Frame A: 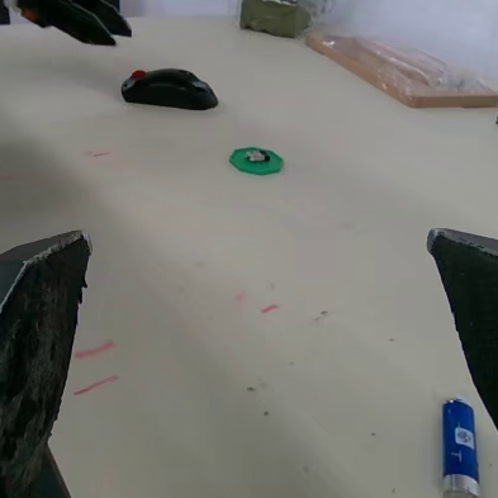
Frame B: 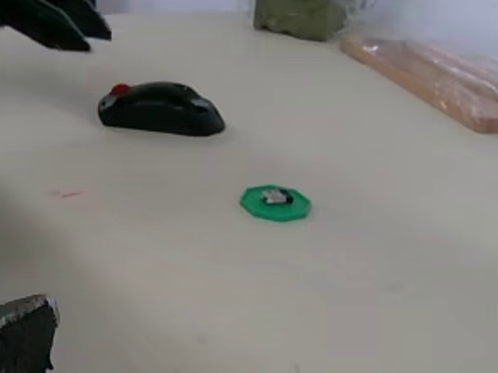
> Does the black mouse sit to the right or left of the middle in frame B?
left
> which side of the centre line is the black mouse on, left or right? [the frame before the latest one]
left
